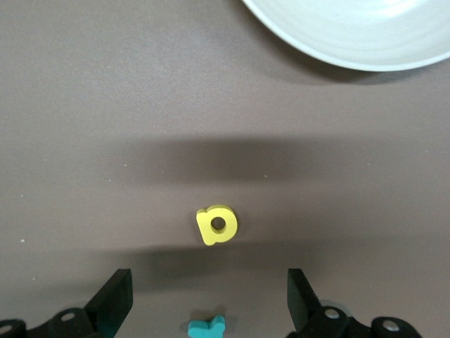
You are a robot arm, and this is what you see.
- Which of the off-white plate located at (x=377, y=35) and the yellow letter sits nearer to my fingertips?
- the yellow letter
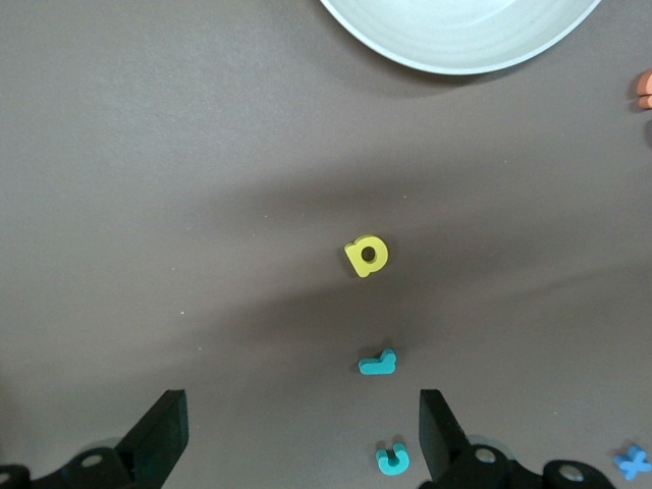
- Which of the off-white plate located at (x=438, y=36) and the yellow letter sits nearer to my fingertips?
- the yellow letter
